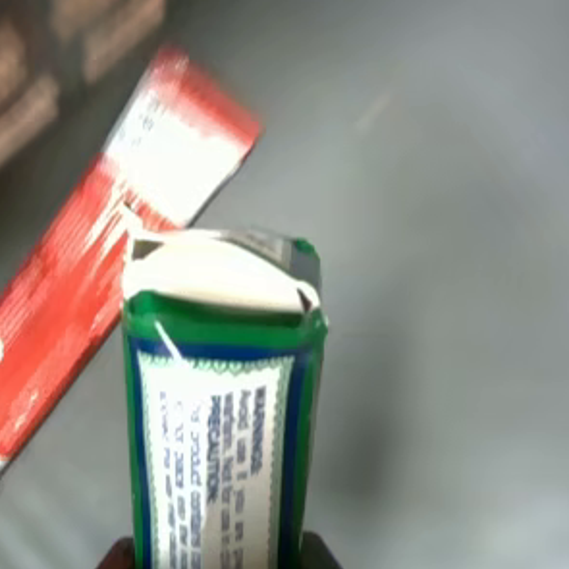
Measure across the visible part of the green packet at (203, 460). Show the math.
Real size ≈ 2.1 cm
Endpoints: (132, 460), (309, 460)
Size in the image = 309 - 132 = 177 px
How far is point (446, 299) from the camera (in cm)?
18.6
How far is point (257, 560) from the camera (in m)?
0.07
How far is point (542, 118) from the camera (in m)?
0.18
